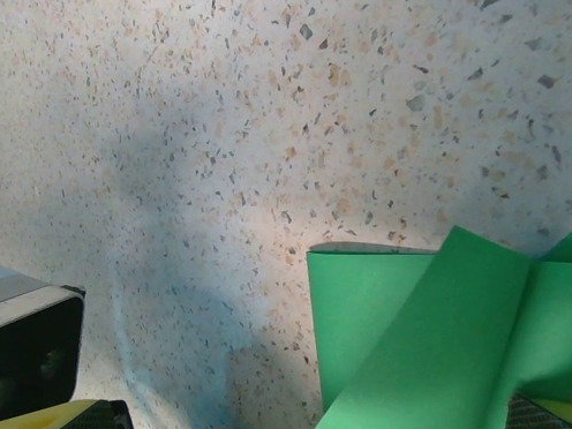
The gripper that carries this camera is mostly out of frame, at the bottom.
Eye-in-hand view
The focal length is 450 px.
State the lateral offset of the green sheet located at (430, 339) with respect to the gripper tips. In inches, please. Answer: right by 1 inch
